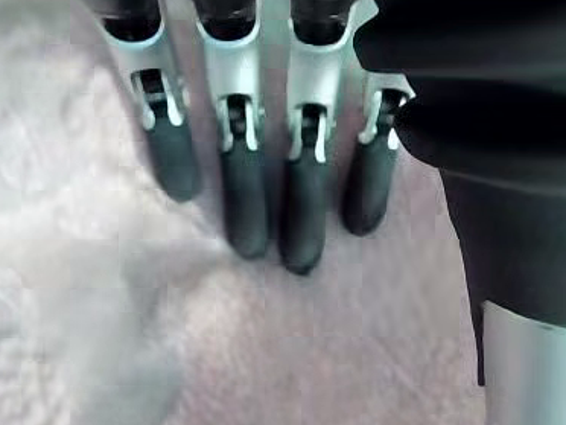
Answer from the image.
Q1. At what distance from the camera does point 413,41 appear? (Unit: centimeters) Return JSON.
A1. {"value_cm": 5.5}

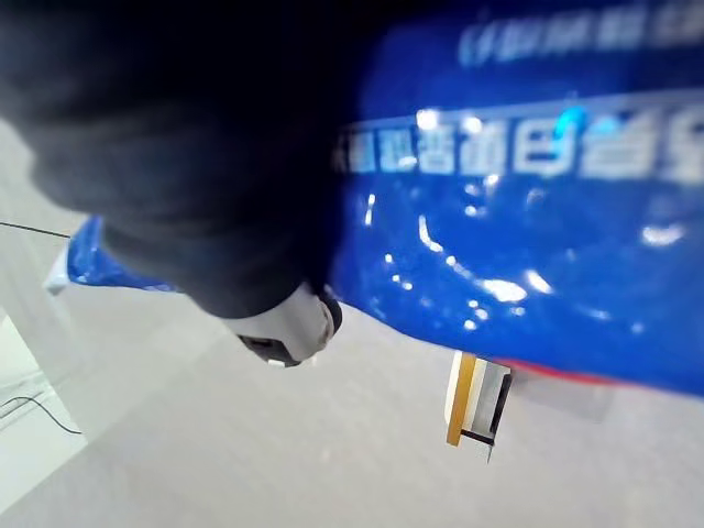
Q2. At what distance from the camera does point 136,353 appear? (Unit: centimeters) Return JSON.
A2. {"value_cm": 76.7}

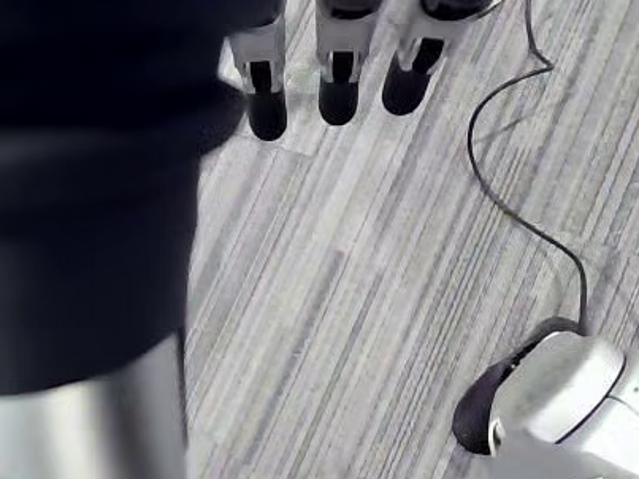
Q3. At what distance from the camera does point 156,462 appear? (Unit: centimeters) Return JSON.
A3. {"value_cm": 10.9}

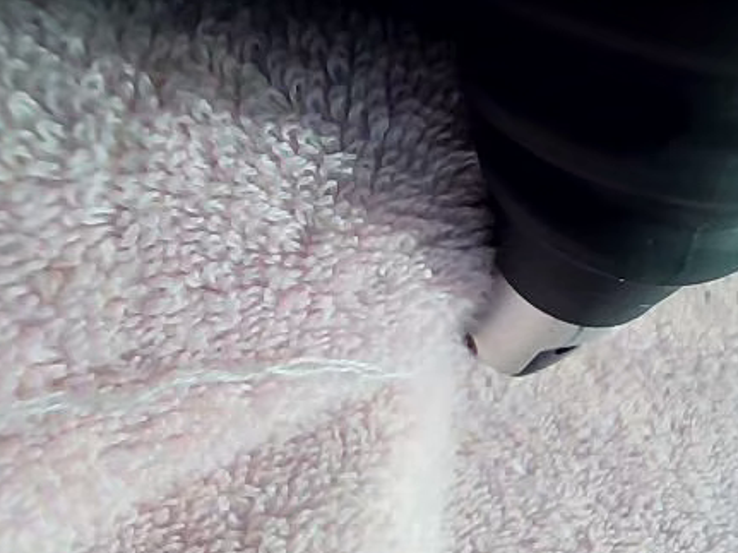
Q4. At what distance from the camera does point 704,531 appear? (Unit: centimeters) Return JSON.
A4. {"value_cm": 10.7}

